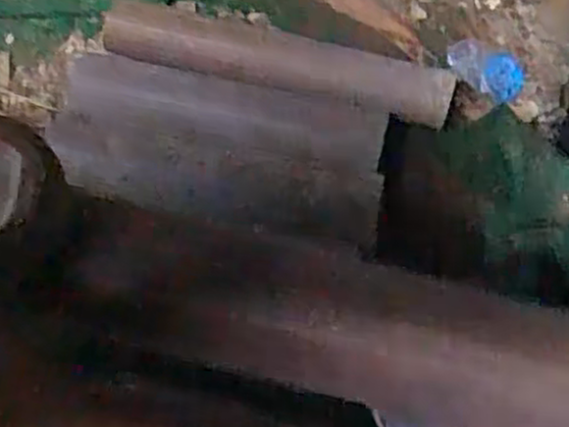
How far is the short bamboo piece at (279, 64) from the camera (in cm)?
85.0
